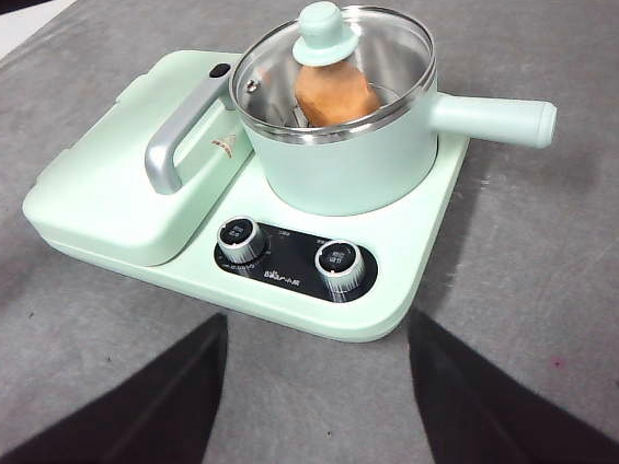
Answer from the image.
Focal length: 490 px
**How far is the steamer located at (350, 173) from the end of the gripper fingers? (in millimetres)**
239 mm

**Please report the left/right offset of the potato located at (334, 96) from the gripper. (in millimetres)**
15 mm to the right

**up/down in my cam frame to face the potato located at (334, 96)**
up

